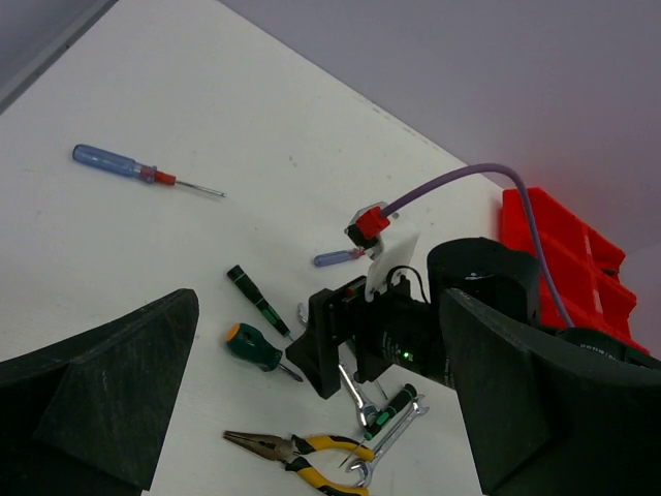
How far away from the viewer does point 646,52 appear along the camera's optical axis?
0.598 m

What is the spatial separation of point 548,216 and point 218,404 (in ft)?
2.395

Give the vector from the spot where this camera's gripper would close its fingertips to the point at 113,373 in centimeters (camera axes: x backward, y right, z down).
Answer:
(5.5, -4.6, 1.2)

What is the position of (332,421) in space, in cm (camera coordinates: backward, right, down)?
(-44.6, -0.2, 18.6)

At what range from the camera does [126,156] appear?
45.3 cm

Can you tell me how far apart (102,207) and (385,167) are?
0.436 metres

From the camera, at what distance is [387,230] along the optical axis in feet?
1.058

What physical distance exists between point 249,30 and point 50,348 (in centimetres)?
68.8

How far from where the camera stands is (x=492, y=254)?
26.3cm

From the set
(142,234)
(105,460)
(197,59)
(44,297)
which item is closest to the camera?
(105,460)

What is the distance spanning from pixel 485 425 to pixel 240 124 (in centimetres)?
53.4

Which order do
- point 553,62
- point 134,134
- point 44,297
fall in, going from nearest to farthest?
point 44,297
point 134,134
point 553,62

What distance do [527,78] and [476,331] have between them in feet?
2.264

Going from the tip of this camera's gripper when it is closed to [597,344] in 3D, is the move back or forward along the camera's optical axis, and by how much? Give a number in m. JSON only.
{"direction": "forward", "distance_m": 0.115}

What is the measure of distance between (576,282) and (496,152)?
291 millimetres

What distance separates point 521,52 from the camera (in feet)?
2.068

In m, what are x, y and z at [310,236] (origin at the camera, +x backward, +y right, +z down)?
(-0.540, -0.031, -0.023)

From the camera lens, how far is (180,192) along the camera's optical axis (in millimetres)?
469

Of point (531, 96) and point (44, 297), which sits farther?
point (531, 96)

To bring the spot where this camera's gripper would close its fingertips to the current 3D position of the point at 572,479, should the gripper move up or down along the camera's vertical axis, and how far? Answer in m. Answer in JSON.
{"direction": "down", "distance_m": 0.025}

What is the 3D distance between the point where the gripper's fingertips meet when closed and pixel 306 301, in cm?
34.9

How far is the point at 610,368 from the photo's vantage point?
74 millimetres

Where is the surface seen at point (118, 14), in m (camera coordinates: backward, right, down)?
(-0.531, -0.286, -0.317)

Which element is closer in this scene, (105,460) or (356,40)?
(105,460)

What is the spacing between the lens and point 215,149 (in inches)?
20.48

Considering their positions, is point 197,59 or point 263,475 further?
point 197,59

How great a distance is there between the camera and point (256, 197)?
0.521 m
